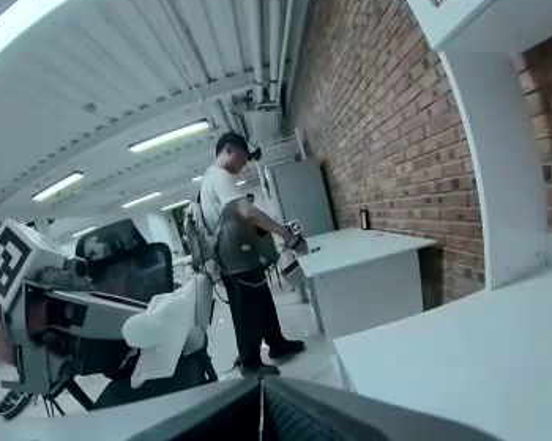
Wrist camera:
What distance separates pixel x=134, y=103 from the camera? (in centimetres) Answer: Maybe 254.3cm.
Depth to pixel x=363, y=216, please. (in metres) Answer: I'd say 1.720m.
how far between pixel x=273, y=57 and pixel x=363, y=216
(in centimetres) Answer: Best guess: 175.4cm.
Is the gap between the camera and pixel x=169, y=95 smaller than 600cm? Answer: yes
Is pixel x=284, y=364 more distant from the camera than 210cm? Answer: no
